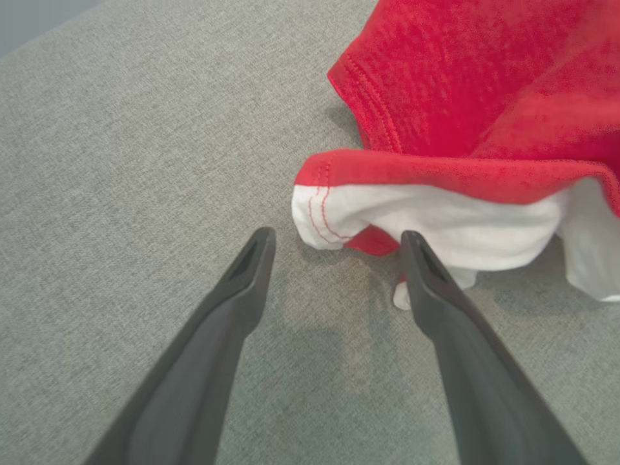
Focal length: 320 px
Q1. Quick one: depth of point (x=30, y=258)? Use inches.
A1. Approximately 6.2 inches.

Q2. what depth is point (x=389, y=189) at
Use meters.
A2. Approximately 0.105 meters.

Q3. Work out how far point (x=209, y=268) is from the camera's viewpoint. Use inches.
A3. Approximately 6.2 inches.

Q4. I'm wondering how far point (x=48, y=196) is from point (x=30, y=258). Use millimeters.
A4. Approximately 34 millimeters.

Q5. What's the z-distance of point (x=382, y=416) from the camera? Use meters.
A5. Approximately 0.145 meters.

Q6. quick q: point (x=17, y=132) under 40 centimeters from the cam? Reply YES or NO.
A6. YES.

